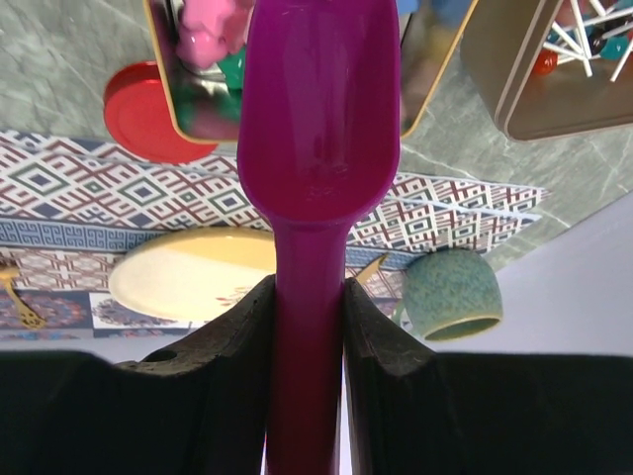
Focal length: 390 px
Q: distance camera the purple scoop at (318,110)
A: 11.8cm
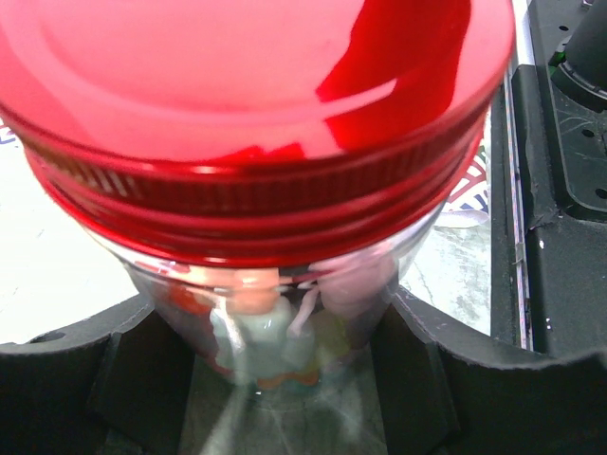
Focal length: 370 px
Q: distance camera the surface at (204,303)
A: 6.2cm
